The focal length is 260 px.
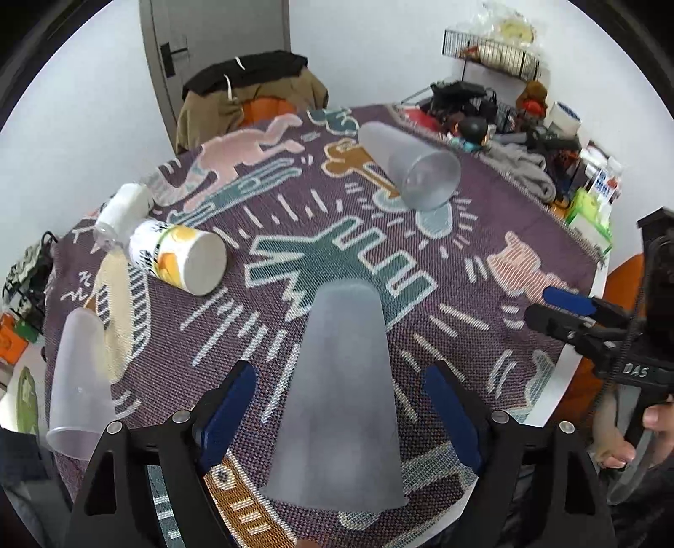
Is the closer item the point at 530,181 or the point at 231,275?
the point at 231,275

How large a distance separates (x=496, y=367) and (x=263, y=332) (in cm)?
21.9

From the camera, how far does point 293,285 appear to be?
25.2 centimetres

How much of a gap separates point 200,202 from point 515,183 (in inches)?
20.65

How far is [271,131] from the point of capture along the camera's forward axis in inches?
16.42

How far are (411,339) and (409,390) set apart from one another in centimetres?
4.7

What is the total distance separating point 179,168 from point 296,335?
376 mm

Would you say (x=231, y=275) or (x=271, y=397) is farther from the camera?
(x=231, y=275)

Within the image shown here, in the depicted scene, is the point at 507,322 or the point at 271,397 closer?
the point at 271,397

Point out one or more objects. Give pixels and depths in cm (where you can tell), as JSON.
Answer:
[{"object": "grey cloth", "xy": [522, 168], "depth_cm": 35.9}, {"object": "wire rack", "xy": [491, 49]}, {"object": "printed paper cup", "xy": [180, 256], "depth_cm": 19.8}, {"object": "frosted translucent cup", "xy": [337, 401]}, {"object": "small bottle", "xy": [120, 214]}]

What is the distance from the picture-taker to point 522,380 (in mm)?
194

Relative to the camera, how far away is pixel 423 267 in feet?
0.868

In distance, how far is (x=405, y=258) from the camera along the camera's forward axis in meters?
0.270

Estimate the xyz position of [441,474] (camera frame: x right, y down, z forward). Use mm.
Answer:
(81, 143, 156)

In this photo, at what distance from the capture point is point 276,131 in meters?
0.422

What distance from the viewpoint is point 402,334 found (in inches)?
8.83

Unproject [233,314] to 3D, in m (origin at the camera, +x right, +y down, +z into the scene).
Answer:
(-0.102, 0.021, 0.234)

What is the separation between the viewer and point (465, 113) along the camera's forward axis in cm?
47.4
